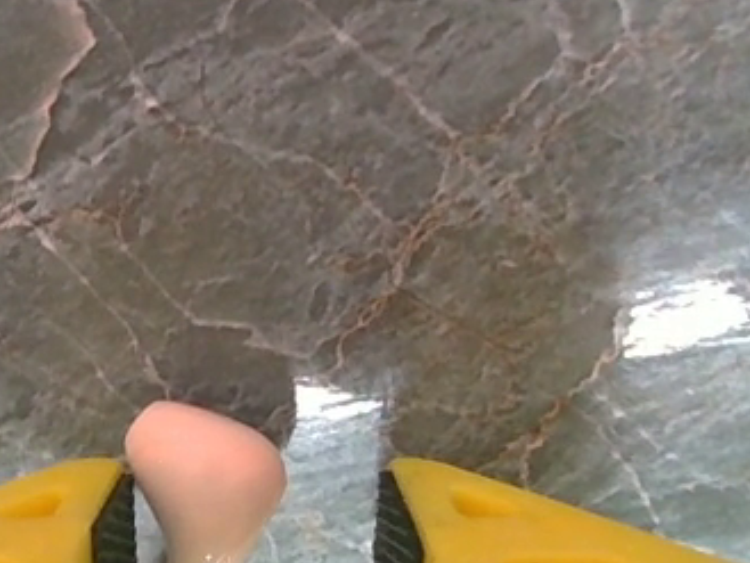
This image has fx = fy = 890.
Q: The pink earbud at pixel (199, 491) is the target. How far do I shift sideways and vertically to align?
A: Left 0.6 centimetres and up 0.3 centimetres.
